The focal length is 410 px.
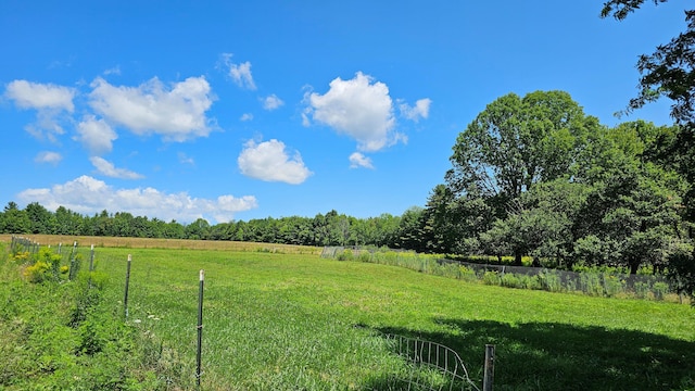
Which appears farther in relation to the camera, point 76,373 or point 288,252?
point 288,252

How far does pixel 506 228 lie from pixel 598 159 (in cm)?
940

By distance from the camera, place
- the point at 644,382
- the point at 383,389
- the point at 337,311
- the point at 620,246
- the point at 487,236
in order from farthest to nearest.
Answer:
1. the point at 487,236
2. the point at 620,246
3. the point at 337,311
4. the point at 644,382
5. the point at 383,389

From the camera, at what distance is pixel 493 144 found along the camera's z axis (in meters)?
34.2

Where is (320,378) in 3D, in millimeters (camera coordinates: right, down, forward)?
(-342, 2350, 5234)

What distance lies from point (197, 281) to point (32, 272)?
6.32 meters

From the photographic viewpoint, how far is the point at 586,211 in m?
26.5

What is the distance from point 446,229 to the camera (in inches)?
1439

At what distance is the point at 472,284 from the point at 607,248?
27.5 ft

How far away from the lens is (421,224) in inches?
2830

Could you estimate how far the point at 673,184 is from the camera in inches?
922

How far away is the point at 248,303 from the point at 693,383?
9953mm

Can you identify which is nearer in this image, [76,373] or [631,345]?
[76,373]

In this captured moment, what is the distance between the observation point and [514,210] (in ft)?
105

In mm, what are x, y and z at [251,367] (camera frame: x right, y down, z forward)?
(-1246, 2232, 5285)

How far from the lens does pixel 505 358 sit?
6.91 metres

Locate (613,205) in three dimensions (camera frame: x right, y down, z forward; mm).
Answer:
(16216, 630, 24891)

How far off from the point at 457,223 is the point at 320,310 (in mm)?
25927

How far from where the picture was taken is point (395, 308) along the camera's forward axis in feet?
40.3

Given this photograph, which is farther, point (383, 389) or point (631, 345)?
point (631, 345)

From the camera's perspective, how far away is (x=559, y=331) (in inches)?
381

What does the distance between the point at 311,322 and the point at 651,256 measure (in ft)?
75.3

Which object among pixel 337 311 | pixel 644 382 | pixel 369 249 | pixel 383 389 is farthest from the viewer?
pixel 369 249
